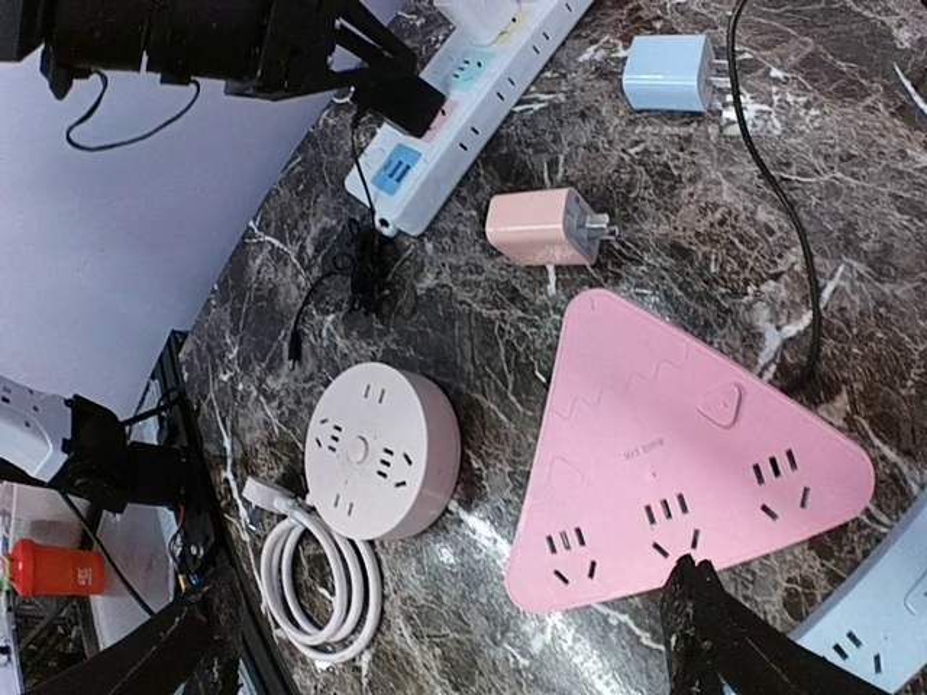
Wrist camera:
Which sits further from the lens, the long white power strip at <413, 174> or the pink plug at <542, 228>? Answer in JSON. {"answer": "long white power strip"}
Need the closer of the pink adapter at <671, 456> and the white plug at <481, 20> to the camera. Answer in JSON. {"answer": "pink adapter"}
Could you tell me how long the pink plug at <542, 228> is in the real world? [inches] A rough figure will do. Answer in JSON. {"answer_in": 2}
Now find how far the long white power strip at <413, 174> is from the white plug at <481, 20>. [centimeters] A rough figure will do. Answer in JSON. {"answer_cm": 12}
